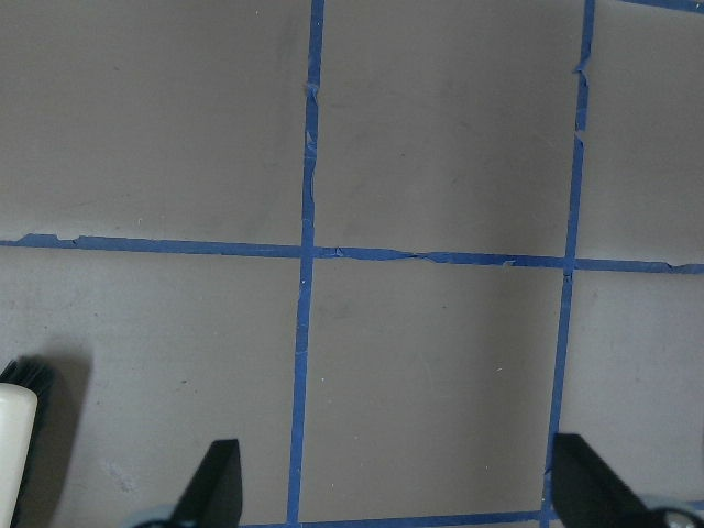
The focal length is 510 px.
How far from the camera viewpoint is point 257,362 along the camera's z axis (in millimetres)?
418

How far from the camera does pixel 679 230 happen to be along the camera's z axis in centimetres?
47.2

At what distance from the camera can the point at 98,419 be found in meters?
0.401

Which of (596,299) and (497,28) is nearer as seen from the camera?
(497,28)

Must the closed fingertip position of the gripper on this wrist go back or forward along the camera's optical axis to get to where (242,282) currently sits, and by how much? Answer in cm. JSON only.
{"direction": "forward", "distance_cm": 25.0}

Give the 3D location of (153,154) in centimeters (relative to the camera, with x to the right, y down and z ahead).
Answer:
(-15.3, -8.4, 39.1)

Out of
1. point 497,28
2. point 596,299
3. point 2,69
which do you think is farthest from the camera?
point 596,299

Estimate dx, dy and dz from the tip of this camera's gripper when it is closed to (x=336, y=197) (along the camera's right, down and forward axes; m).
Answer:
(-0.027, -0.112, 0.256)

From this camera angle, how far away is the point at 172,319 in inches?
15.89

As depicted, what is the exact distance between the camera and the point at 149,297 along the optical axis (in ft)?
1.311

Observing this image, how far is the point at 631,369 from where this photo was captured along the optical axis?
476mm

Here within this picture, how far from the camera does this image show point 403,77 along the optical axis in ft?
1.368

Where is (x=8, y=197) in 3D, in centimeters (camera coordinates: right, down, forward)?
(-25.6, -4.9, 37.7)

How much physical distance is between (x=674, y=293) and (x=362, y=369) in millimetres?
303

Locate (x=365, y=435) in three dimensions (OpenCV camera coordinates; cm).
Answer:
(1.0, 14.7, 43.8)

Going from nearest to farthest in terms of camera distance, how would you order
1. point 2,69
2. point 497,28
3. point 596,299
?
point 2,69 < point 497,28 < point 596,299

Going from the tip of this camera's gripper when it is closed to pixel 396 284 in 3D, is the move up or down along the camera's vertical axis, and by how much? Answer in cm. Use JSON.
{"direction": "up", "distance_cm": 4.0}

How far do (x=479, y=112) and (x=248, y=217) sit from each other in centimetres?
21.1

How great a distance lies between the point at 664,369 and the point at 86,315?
511mm

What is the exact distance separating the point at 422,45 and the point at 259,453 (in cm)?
36.2

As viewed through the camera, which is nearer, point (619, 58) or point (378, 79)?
point (378, 79)

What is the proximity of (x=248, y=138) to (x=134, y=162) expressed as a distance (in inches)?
3.43

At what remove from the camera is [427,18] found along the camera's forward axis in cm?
41.6

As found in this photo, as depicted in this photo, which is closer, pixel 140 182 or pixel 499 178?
pixel 140 182

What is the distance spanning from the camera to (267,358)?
419 millimetres

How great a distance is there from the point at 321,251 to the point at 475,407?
0.195m

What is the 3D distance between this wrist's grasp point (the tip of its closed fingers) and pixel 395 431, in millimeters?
297
